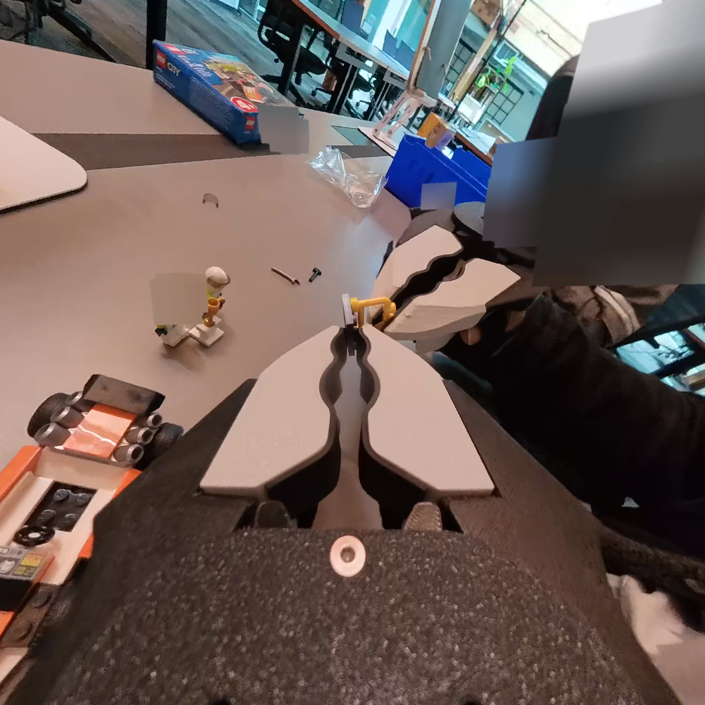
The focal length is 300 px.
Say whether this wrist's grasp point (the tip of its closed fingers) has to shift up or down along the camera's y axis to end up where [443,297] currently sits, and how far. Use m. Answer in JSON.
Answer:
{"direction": "up", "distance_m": 0.019}

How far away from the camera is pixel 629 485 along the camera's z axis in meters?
0.306

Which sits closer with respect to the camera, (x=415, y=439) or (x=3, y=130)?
(x=415, y=439)

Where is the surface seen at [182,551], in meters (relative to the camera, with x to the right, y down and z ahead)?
(-0.030, 0.035, 0.052)

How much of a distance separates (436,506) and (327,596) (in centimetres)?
2.7

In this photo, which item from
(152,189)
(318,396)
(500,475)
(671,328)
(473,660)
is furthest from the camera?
(671,328)

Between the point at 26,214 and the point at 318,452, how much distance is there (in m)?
0.268

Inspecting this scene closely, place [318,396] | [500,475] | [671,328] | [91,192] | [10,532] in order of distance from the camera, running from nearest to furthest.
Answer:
[500,475] → [318,396] → [10,532] → [91,192] → [671,328]

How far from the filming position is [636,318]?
0.822m

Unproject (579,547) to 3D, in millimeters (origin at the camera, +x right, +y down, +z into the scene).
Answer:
(42, 36, 55)

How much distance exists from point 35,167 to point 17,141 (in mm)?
30

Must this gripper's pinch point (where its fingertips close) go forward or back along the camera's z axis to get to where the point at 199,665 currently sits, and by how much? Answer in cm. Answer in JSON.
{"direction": "back", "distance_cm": 10.5}

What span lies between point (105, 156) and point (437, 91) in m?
1.081

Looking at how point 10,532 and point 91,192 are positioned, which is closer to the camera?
point 10,532

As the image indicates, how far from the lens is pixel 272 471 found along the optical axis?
6.6 centimetres

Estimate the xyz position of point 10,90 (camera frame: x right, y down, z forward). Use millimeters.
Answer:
(-296, -226, 256)

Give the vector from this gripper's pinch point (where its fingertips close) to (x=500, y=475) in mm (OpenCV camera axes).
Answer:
(34, 37, -77)

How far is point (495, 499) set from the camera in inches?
2.45

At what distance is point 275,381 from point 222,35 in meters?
5.172

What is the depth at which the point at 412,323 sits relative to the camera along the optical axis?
5.67 inches

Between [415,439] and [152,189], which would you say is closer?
[415,439]

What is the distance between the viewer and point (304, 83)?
3.884 m

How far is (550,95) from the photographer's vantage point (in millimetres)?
153

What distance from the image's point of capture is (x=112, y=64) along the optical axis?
0.371 m

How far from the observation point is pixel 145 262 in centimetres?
22.0

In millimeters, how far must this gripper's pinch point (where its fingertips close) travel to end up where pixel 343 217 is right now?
352

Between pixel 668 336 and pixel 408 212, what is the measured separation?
4.689 m
